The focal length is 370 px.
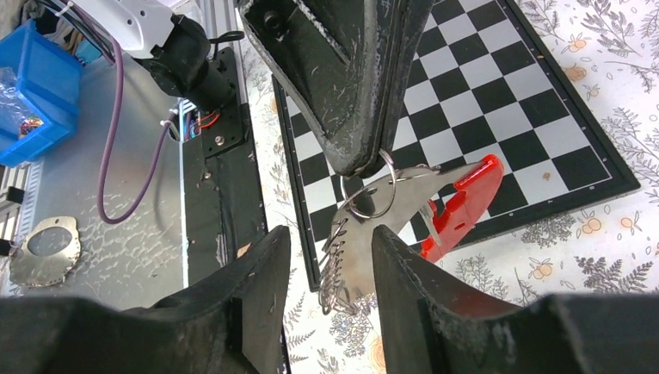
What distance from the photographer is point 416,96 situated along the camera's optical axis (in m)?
0.428

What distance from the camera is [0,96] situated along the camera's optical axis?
2.223 ft

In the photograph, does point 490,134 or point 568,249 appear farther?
point 490,134

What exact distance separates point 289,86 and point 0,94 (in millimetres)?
809

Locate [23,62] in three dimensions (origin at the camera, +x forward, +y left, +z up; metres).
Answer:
(0.673, 0.556, 0.226)

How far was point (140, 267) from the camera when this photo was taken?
0.524 metres

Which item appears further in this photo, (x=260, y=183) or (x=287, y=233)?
(x=260, y=183)

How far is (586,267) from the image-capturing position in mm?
322

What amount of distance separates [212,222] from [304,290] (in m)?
0.167

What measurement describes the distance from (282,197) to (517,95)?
29.2 centimetres

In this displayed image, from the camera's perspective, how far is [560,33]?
41.1 centimetres

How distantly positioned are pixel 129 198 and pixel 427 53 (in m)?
0.491

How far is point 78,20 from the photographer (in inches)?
28.23

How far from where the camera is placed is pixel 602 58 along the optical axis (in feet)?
1.254

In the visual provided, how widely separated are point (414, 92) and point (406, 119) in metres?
0.036

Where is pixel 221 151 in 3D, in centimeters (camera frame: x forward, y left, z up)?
(53.9, 15.6, 5.2)

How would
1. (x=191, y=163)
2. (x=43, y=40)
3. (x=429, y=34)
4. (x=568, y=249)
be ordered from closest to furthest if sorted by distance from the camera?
(x=568, y=249) < (x=429, y=34) < (x=191, y=163) < (x=43, y=40)

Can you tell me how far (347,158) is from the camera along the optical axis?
0.116 m

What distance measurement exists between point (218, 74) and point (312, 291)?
1.129 feet

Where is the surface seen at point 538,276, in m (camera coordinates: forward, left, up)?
(0.334, -0.189, -0.081)

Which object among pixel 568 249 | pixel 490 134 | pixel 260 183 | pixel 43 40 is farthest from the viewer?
pixel 43 40

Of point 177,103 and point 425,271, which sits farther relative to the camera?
point 177,103

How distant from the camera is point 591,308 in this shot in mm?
32
